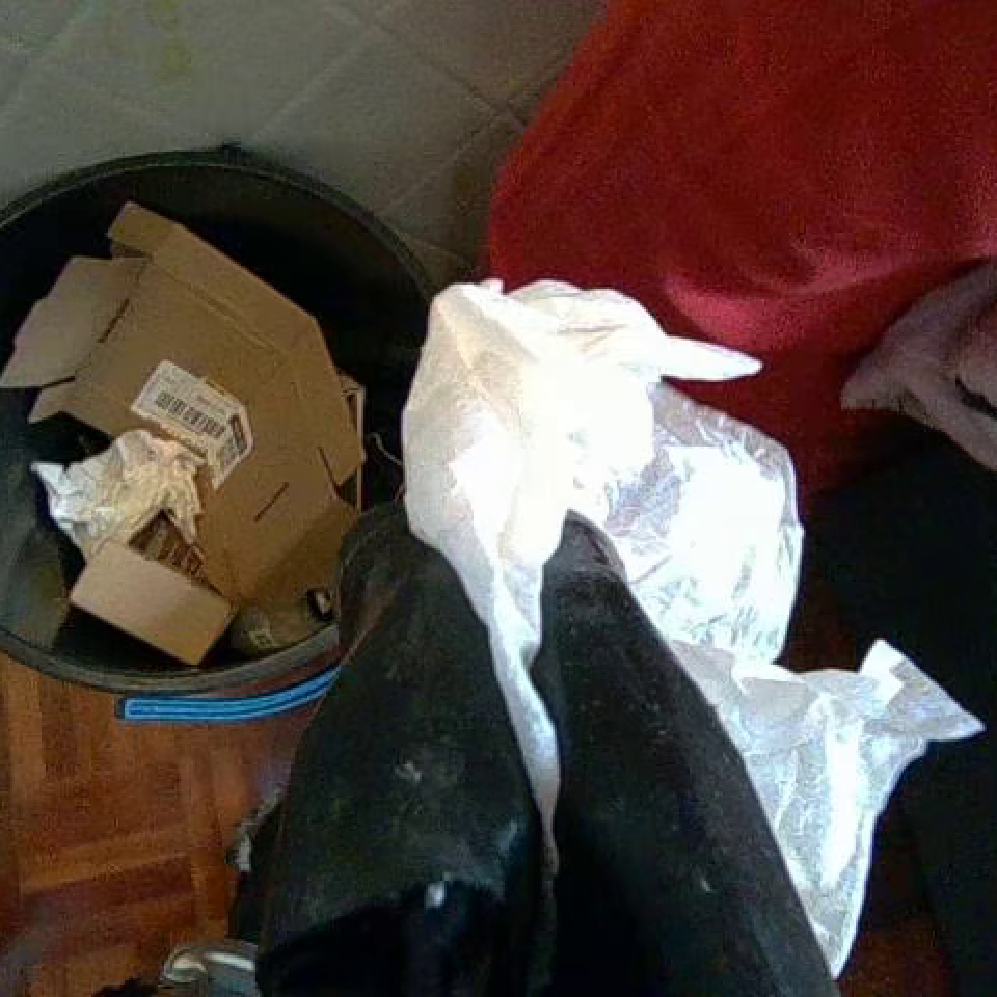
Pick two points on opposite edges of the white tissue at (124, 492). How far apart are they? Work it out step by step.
Actual size ≈ 9.2 cm
Edge pixels: (49, 503), (193, 482)
Apparent size = √((193 − 49)² + (503 − 482)²) = 146 px
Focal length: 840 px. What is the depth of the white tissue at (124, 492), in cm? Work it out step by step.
Depth = focal length × actual size / apparent size = 840 × 9.2 / 146 = 52.9 cm
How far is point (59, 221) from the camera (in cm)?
47.8
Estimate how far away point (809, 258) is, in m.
0.295
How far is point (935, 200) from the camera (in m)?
0.237
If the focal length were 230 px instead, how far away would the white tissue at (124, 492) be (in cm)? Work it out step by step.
Depth = focal length × actual size / apparent size = 230 × 9.2 / 146 = 14.5 cm
